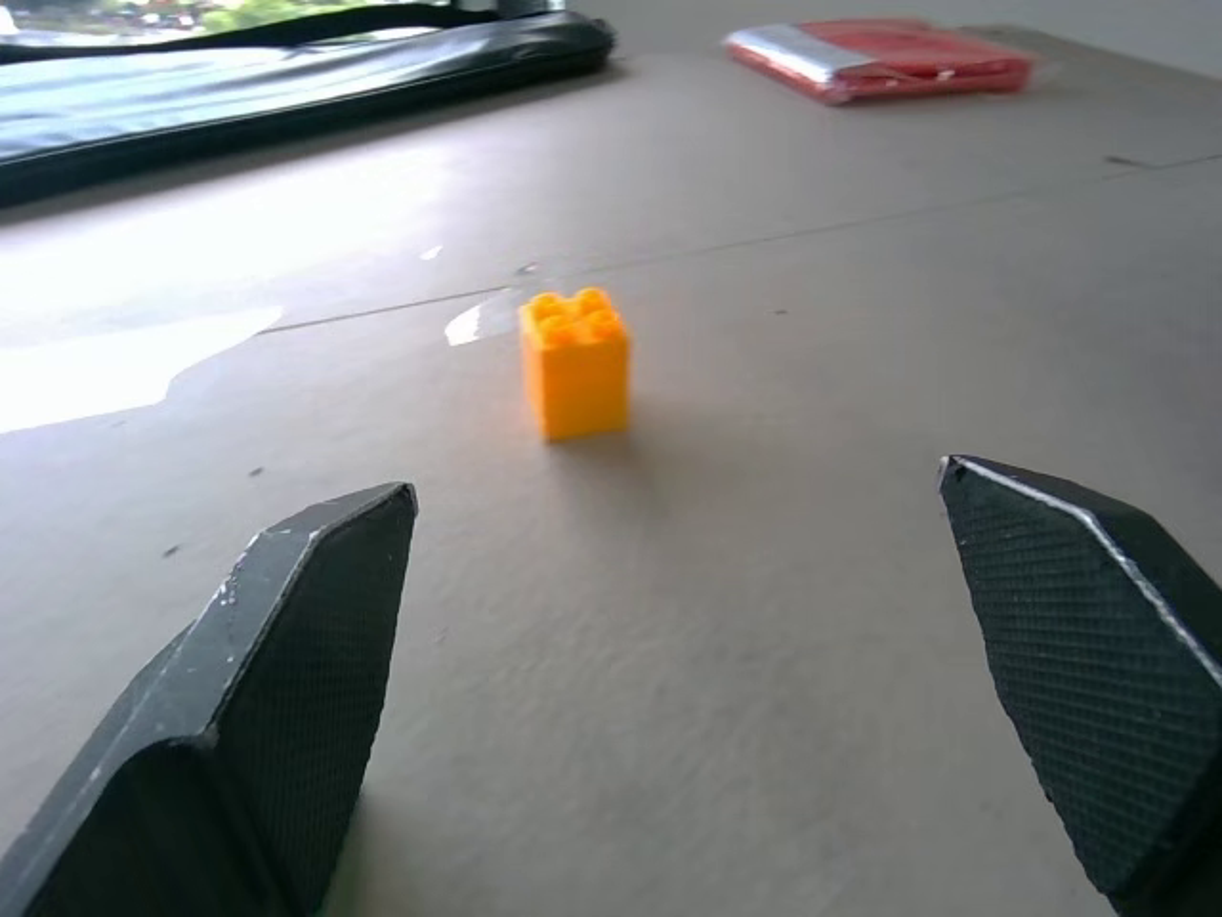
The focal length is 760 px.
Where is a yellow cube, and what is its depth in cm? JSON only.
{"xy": [575, 362], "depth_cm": 23.2}
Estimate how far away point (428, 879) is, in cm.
13.9
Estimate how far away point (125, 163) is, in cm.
43.3
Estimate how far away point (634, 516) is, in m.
0.217
